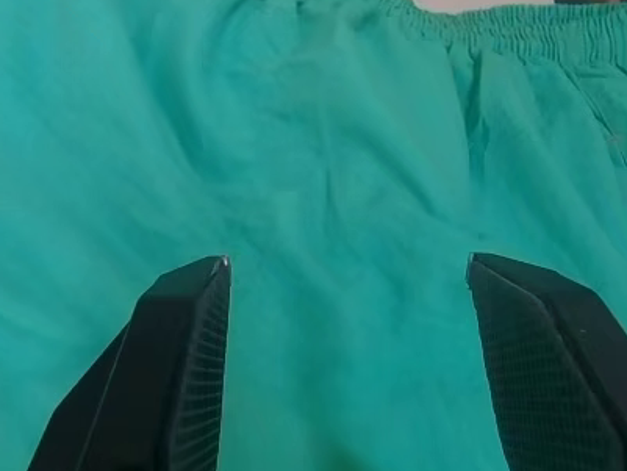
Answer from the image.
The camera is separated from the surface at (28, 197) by 20.6cm.
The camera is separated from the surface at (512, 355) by 8.9cm.
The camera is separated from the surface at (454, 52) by 27.3cm.
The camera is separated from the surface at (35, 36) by 25.3cm.
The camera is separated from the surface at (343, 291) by 19.0cm.
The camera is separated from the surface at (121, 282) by 19.3cm.
